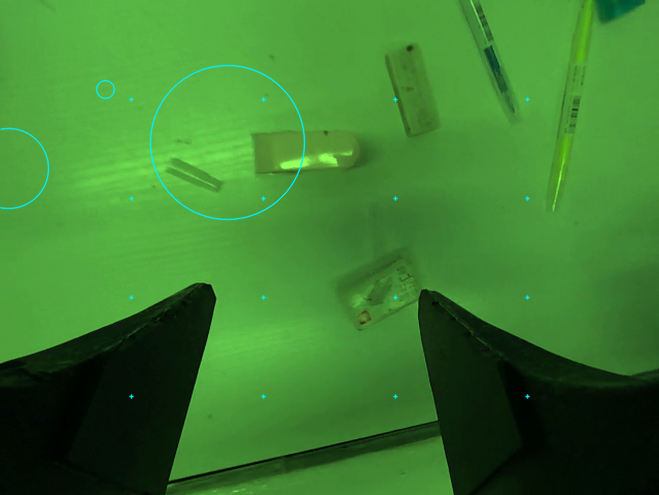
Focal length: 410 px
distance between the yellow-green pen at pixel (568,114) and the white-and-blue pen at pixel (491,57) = 6.9 cm
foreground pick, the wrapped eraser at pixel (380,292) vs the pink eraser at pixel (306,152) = the pink eraser
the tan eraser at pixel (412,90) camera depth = 25.5 cm
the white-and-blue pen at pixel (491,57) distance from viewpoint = 26.2 cm
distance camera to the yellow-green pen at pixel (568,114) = 27.5 cm
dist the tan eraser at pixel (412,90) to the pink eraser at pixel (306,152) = 8.3 cm
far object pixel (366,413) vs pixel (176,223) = pixel (366,413)
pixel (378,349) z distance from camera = 29.9 cm
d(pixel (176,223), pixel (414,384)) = 20.9 cm
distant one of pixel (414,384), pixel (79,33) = pixel (414,384)
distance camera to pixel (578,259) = 30.3 cm
